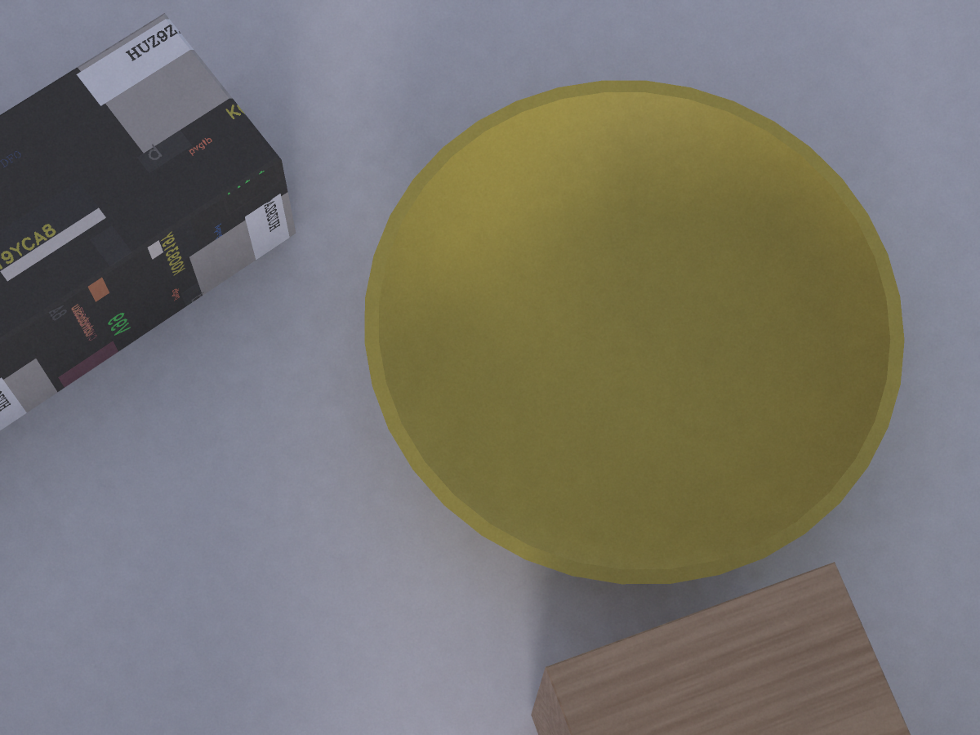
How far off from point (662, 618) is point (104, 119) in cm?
15.8

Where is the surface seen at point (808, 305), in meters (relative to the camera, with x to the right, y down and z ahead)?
(0.071, -0.014, 0.388)

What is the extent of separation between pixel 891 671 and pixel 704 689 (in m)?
0.076

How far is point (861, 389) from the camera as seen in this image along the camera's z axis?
14.66 inches

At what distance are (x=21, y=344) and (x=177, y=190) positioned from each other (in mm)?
45

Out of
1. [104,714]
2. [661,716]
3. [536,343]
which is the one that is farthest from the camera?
[536,343]

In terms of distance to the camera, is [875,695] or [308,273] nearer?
[875,695]

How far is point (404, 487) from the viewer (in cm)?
38.2

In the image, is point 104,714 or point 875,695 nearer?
point 875,695

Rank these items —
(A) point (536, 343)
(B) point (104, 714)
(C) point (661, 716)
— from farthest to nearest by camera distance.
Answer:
(A) point (536, 343) > (B) point (104, 714) > (C) point (661, 716)

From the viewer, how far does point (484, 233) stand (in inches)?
15.46

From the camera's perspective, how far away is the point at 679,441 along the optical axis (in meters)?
0.383

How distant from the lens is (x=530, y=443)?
0.382 metres

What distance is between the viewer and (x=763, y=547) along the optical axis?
35.4 cm

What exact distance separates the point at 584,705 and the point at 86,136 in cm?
15.8

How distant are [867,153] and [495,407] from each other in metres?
0.110

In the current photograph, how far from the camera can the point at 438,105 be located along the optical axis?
0.414 metres

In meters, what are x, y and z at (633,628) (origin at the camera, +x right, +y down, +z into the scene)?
(0.031, 0.056, 0.373)

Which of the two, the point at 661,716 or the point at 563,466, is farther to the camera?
the point at 563,466

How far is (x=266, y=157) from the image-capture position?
365mm

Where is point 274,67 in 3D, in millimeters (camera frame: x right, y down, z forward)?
(-51, -71, 417)

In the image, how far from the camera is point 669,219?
0.400 meters

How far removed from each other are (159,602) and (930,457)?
0.561 ft
